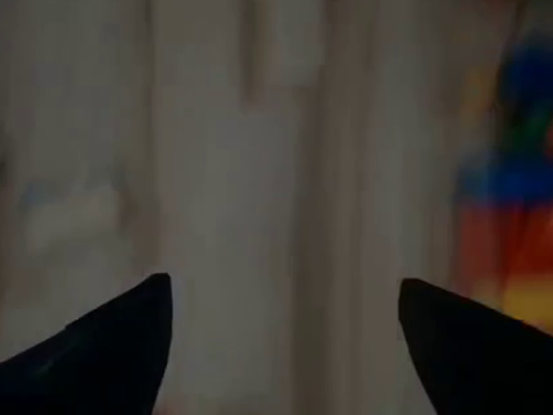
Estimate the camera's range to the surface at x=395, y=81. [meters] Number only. 0.35
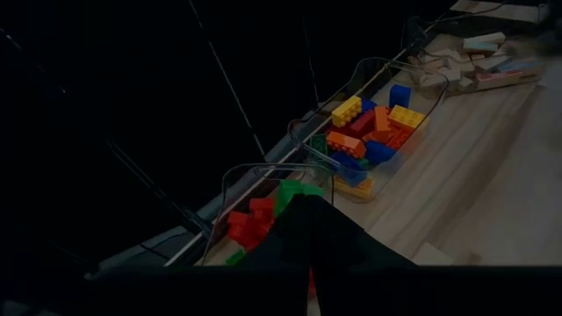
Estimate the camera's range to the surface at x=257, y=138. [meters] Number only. 1.70
